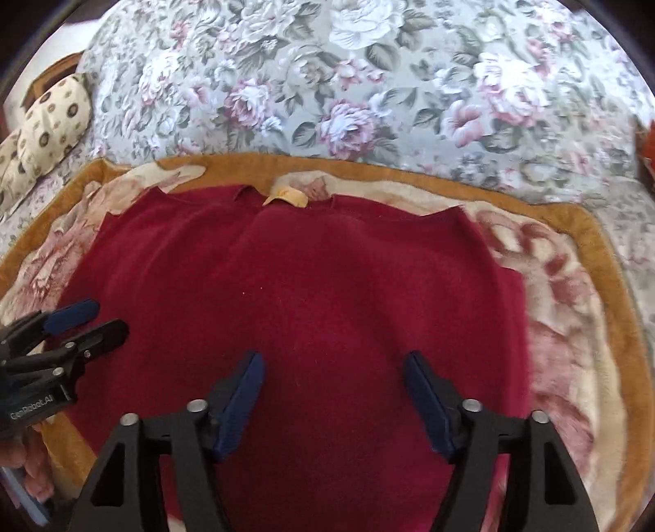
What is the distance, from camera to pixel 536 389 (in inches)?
4.71

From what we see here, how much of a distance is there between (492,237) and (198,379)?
0.27 metres

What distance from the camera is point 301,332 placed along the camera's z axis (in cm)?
12.6

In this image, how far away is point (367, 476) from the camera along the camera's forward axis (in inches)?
3.48

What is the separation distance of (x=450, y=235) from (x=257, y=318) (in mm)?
140

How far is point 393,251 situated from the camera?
15.4 centimetres

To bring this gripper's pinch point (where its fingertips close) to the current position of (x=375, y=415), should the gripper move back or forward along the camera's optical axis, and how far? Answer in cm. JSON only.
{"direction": "back", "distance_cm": 2.5}

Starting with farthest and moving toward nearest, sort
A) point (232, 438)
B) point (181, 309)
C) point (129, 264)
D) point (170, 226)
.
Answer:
point (170, 226), point (129, 264), point (181, 309), point (232, 438)

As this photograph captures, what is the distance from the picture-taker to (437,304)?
5.22 inches

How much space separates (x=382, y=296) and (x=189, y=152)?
1.395 ft

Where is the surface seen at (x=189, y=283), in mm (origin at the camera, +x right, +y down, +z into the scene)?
(-89, -5, 144)

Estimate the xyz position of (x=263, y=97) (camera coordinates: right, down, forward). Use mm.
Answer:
(-93, -273, 271)

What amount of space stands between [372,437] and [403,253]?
108 millimetres

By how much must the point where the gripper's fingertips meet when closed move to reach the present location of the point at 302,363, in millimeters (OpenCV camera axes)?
(-14, -1, -10)

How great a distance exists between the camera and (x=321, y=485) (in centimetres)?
8.7

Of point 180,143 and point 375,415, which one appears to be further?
point 180,143

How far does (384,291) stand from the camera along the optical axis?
0.14m

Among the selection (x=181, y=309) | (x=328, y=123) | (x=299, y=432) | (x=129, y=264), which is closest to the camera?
(x=299, y=432)

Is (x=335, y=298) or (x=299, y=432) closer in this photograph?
(x=299, y=432)

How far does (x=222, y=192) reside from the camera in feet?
0.78

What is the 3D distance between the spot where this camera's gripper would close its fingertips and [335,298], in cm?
3.3

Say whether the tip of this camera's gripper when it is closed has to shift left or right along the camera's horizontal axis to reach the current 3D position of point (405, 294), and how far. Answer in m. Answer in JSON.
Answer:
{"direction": "right", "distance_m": 0.041}

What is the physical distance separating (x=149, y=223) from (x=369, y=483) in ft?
0.88

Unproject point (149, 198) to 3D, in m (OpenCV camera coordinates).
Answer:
(-0.193, -0.099, 0.207)

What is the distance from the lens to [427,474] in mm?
87

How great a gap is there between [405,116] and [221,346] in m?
0.32
